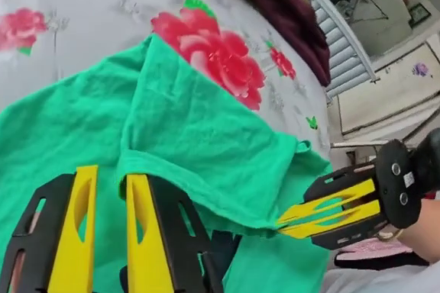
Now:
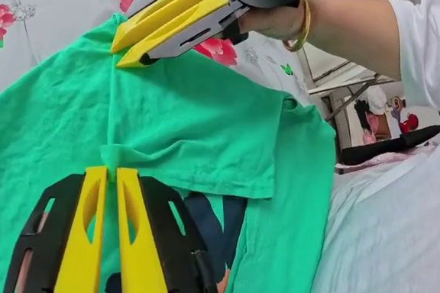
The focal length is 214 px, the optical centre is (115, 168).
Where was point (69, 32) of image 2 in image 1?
[95, 51]
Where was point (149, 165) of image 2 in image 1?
hidden
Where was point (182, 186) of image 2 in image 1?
hidden
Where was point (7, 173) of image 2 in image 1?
[6, 177]
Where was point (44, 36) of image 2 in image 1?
[71, 51]
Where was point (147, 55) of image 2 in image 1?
moved
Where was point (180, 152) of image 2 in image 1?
moved
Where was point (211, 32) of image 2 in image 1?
moved
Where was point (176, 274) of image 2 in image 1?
on the gripper
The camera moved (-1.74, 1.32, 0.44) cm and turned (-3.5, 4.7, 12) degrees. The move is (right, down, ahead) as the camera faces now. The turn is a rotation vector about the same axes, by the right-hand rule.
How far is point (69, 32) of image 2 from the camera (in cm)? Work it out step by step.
Same point in image 1: (95, 51)
Lens distortion: too large to triangulate
Estimated depth ≈ 20.1 cm
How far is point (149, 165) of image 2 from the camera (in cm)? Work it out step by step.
Same point in image 1: hidden, so can't triangulate
Estimated depth ≈ 17.3 cm
